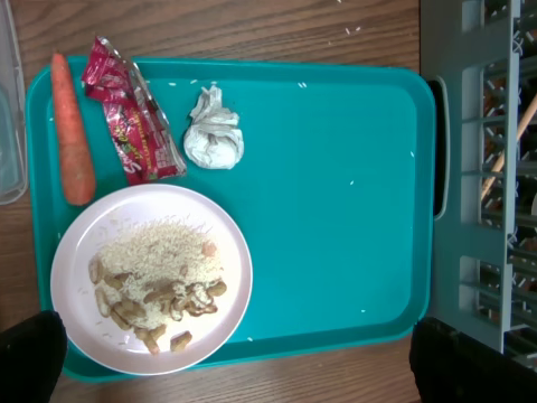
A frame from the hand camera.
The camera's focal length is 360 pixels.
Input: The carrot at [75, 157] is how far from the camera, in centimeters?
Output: It's about 30.9 centimeters away.
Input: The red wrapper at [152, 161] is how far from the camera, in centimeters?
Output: It's about 33.5 centimeters away.
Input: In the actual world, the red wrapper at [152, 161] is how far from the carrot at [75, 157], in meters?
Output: I get 0.065 meters.
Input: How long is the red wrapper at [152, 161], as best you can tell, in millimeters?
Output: 123 millimeters.
